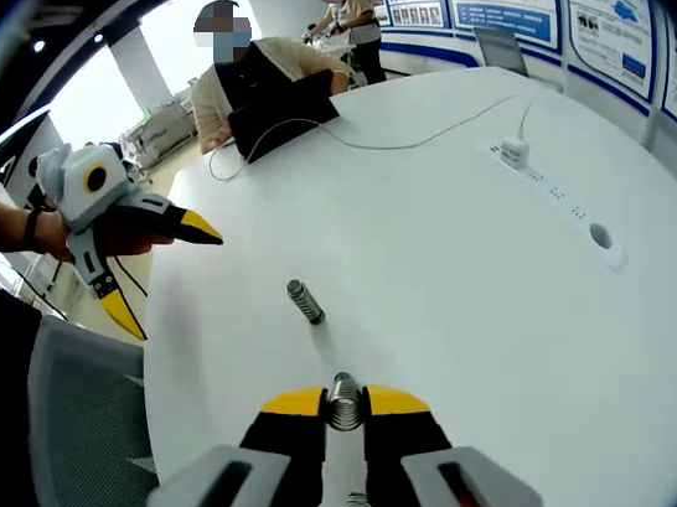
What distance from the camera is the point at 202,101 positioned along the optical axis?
696 millimetres

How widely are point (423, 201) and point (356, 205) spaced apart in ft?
0.270

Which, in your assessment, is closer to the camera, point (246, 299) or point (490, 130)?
point (246, 299)

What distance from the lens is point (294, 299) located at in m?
0.198

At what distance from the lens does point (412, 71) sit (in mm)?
2572

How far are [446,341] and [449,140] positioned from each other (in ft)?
1.073

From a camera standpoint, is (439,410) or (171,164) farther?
(171,164)

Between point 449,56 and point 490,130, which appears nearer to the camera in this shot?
point 490,130

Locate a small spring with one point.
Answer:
(341,392)

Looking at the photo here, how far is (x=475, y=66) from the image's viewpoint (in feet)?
5.638

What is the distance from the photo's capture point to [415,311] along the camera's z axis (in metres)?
0.216

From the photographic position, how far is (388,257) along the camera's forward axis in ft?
0.851

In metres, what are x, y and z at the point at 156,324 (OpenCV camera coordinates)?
(-0.247, 0.092, 0.281)

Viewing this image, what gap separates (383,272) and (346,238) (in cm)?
6.3

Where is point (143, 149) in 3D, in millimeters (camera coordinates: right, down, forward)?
(-3220, -1754, 3151)

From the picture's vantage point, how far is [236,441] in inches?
6.83

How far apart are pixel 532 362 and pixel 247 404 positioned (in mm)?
250

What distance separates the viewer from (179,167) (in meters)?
2.794
